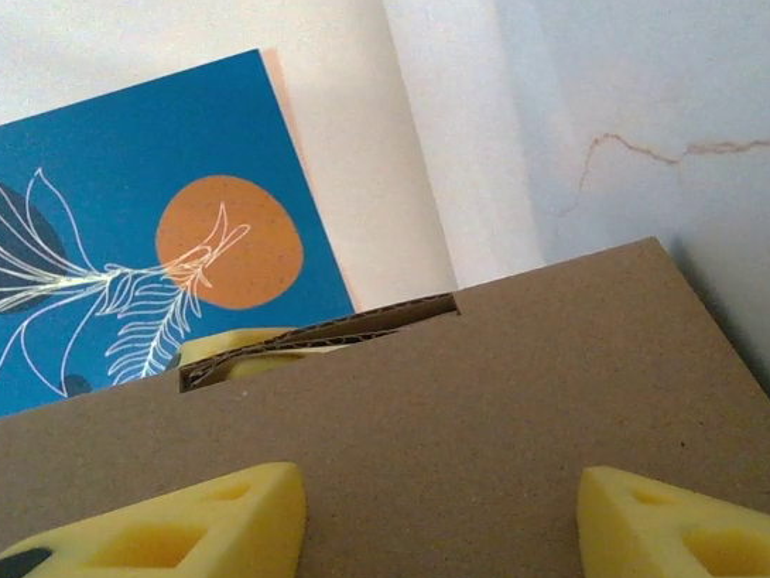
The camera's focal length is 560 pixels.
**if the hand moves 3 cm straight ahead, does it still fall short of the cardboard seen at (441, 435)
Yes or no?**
no

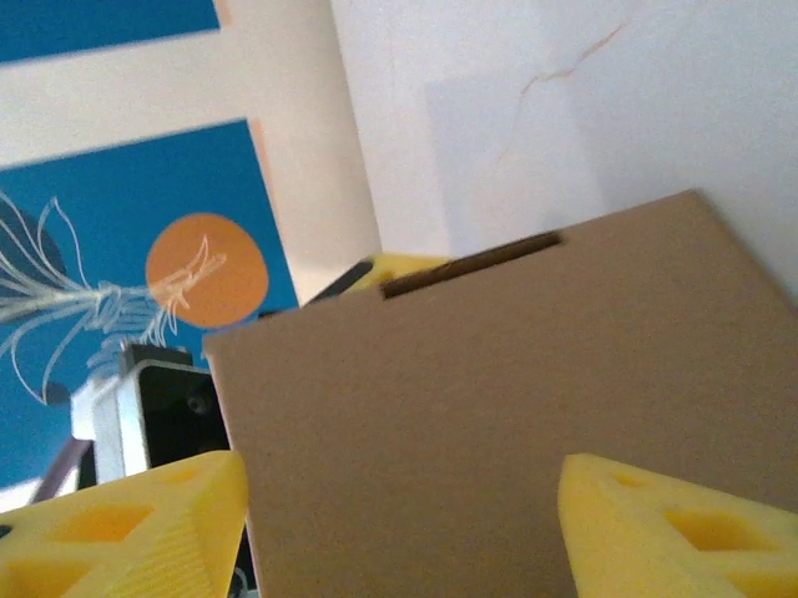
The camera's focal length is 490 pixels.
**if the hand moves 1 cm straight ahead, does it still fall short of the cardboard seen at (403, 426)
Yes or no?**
yes

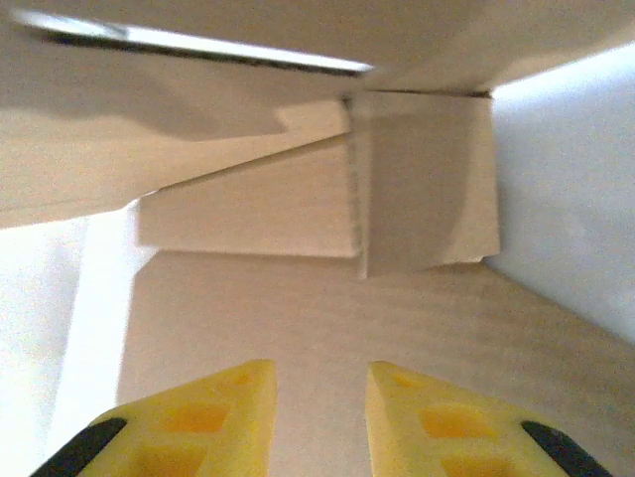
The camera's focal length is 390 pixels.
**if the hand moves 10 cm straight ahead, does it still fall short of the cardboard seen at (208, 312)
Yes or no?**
yes

